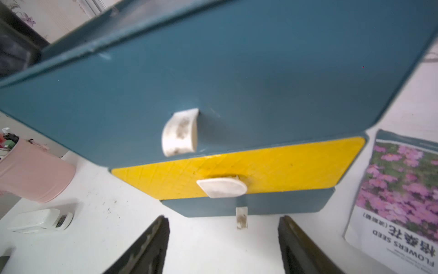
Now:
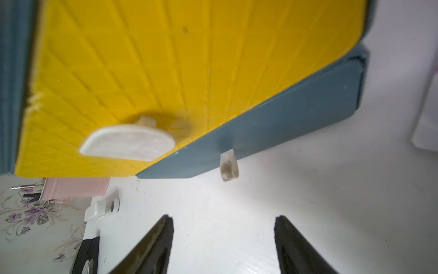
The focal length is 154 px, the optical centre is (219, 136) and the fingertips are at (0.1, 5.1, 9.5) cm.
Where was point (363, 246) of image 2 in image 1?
out of view
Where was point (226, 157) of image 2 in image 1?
[241, 211]
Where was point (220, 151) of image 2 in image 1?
[236, 205]
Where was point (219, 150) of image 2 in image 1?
[235, 204]
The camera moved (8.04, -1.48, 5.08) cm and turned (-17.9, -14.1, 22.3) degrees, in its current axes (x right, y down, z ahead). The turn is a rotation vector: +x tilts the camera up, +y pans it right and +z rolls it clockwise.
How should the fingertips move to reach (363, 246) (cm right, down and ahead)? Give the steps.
In image 1: out of view, so can't triangulate
Depth: about 9.7 cm
Right of the camera: about 9.1 cm
Down from the camera: about 6.5 cm
Offset = (right, down, depth) - fingertips = (9.1, 6.5, 9.7) - (0.1, 5.1, 9.5) = (9.0, 1.4, 0.2) cm
Between the fingers? no
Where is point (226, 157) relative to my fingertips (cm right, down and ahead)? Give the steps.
In image 1: (241, 211)
Lens distortion: small
Without the rotation = (241, 211) rotated by (17.9, 14.1, -22.3) degrees = (296, 142)
Parallax in x = 296 - 226 = 70 px
Pixels from centre = 296 - 219 = 77 px
Depth = (focal length * move right - pixels from centre * move ahead) / parallax = (154 * 8.04 - 77 * 5.08) / 70 = (1238.16 - 391.16) / 70 = 847 / 70 = 12.1 cm
Right of the camera = (x - centre x) * depth / focal length = (226 - 219) * 12.1 / 154 = 0.6 cm
Down from the camera = (y - centre y) * depth / focal length = (157 - 136) * 12.1 / 154 = 1.6 cm
Offset = (right, down, depth) - fingertips = (0.6, 1.6, 12.1) - (0.1, 5.1, 9.5) = (0.5, -3.5, 2.6) cm
Between the fingers? no
